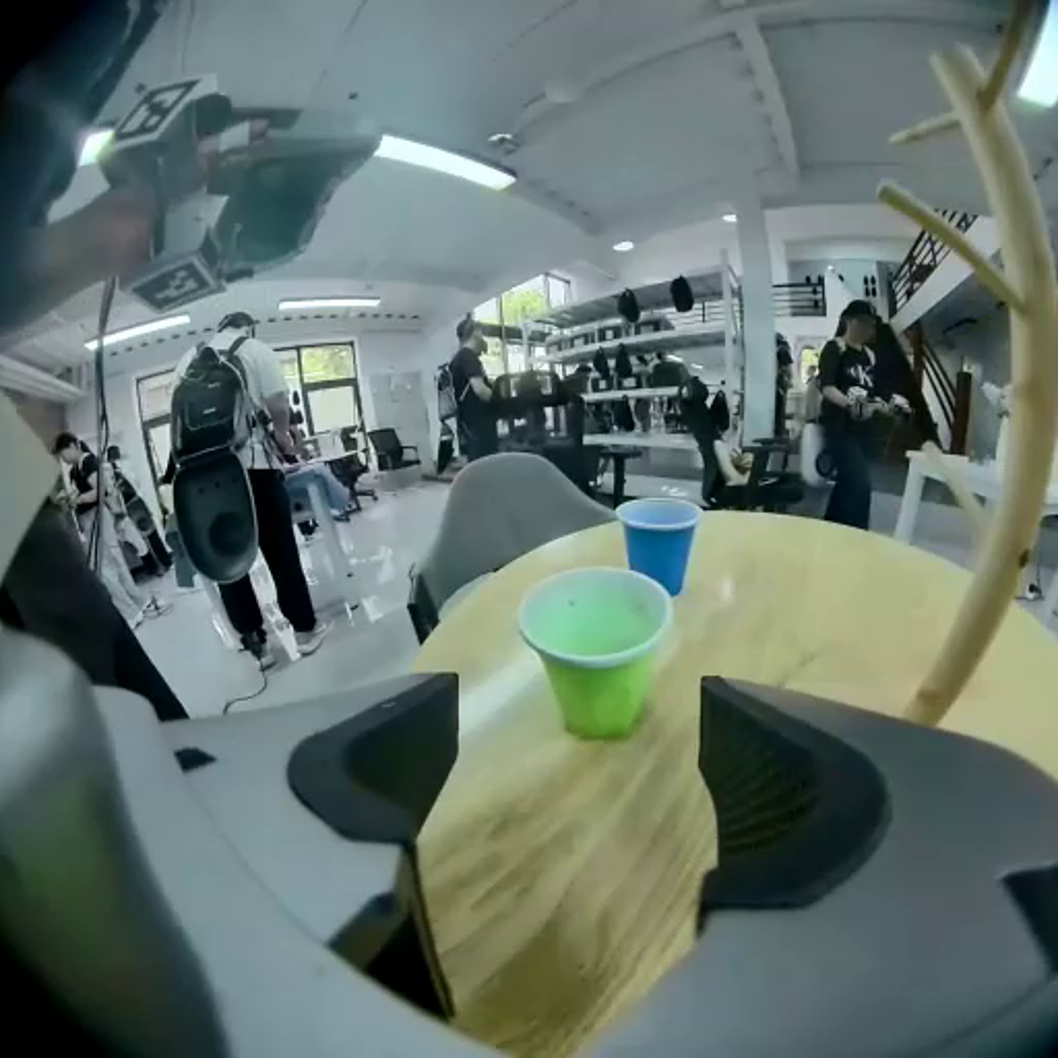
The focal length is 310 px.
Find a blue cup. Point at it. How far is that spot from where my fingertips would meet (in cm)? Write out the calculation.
Where the fingertips would meet: at (555, 671), depth ≈ 10.7 cm
Blue cup: at (660, 544), depth ≈ 24.7 cm
Forward = object depth - fingertip depth = 24.7 - 10.7 = 14.0 cm
Right of the fingertips ≈ 7.6 cm
Down from the fingertips ≈ -3.7 cm
Straight-line distance = sqrt(forward^2 + right^2 + down^2) = sqrt(14.0^2 + 7.6^2 + (-3.7)^2) = 16.4 cm
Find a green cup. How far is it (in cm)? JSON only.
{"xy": [594, 645], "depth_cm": 18.1}
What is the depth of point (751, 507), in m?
1.680
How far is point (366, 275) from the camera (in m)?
2.646
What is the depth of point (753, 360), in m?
2.153
